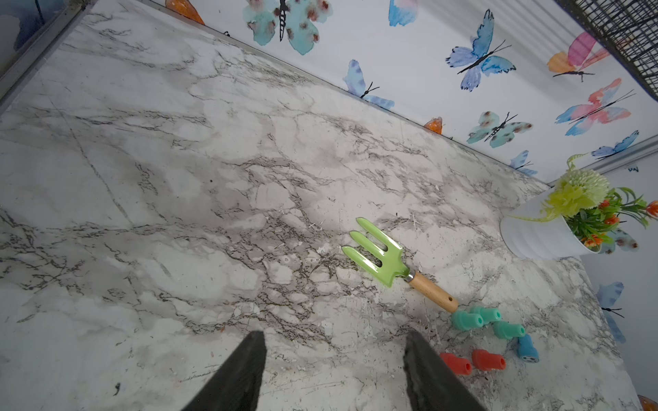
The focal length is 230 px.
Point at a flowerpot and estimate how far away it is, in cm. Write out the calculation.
Pixel: (540, 240)
Opposite edges: (519, 257), (566, 223)
Size in pixels = √((566 − 519)² + (257 − 223)²) = 58 px
Real size ≈ 11.2 cm
Depth = focal length × real size ÷ size in pixels = 230 × 11.2 ÷ 58 = 44.4 cm
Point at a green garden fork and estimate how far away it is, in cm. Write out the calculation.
Pixel: (394, 269)
Opposite edges: (349, 232), (451, 312)
Size in pixels = √((451 − 349)² + (312 − 232)²) = 130 px
Real size ≈ 19.0 cm
Depth = focal length × real size ÷ size in pixels = 230 × 19.0 ÷ 130 = 33.6 cm
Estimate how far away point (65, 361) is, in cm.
18.8
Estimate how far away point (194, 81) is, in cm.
33.0
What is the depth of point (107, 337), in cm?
20.2
